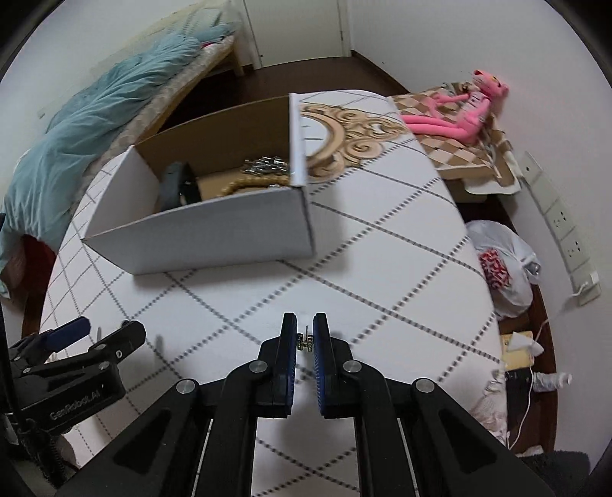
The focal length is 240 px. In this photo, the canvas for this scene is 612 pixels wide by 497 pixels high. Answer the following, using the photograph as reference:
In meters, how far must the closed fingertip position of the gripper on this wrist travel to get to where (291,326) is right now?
0.024

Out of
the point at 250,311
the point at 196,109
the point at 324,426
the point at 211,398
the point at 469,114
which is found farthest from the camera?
the point at 196,109

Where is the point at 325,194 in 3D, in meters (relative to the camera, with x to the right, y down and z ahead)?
(0.018, -0.056, 0.197)

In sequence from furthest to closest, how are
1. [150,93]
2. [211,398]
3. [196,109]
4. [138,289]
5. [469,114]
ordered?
1. [196,109]
2. [150,93]
3. [469,114]
4. [138,289]
5. [211,398]

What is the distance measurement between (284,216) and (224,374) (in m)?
0.110

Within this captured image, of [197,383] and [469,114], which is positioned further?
[469,114]

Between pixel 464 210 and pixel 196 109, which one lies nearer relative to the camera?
pixel 464 210

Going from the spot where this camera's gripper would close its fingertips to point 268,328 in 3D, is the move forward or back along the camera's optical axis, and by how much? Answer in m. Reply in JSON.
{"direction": "forward", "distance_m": 0.021}

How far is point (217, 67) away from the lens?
5.267 feet

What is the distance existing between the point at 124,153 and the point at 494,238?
2.955 ft

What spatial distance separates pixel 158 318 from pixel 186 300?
31 mm

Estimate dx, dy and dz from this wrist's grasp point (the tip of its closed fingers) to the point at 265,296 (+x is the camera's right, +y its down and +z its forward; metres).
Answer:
(-0.028, -0.011, 0.032)

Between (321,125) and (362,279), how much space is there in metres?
0.199

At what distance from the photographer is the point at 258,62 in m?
1.625

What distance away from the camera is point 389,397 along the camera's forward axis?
0.061 meters

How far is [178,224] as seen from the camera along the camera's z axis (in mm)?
124

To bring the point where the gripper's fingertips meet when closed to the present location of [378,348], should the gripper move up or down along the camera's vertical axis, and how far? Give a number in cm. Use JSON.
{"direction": "down", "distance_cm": 1.9}

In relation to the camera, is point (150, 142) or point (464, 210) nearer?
point (150, 142)

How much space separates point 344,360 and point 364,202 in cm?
13.8

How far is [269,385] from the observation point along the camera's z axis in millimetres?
73

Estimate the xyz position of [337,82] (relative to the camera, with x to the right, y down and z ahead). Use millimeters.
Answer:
(225, -1213, 1268)

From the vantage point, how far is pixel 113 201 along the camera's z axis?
15.9 centimetres

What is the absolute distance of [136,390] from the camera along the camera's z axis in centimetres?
13.5

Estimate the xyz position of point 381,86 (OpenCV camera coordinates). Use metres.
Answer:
(0.519, -1.168, 1.203)

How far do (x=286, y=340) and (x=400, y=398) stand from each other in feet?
0.170

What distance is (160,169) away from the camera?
21.4cm

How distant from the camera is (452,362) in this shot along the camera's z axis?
0.395 ft
